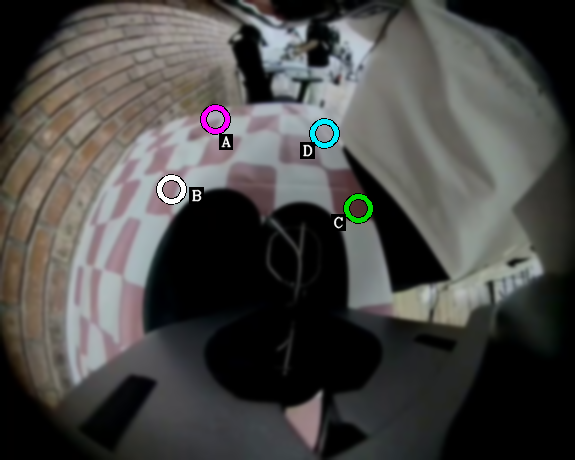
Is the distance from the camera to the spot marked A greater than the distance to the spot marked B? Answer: Yes.
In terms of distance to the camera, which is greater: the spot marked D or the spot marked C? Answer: The spot marked D.
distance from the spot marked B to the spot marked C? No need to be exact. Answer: Approximately 11 in.
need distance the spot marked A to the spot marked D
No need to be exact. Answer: Approximately 10 in.
